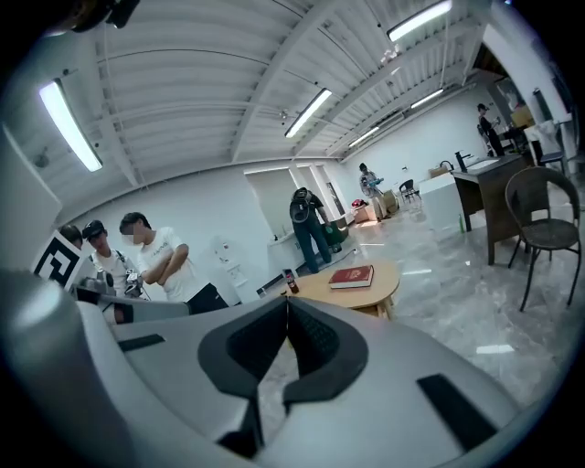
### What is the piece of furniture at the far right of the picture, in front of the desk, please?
It is a dark chair with a rounded back and thin legs.

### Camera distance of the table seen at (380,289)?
0.65 m

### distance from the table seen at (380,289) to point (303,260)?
2.11 m

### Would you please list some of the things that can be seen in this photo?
There are several people, a gripper, a round-edged table, a red book, a bottle, a desk and some chairs.

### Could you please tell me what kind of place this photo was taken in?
It was taken in a large indoor room with white walls, a shiny tiled floor and long ceiling lights.

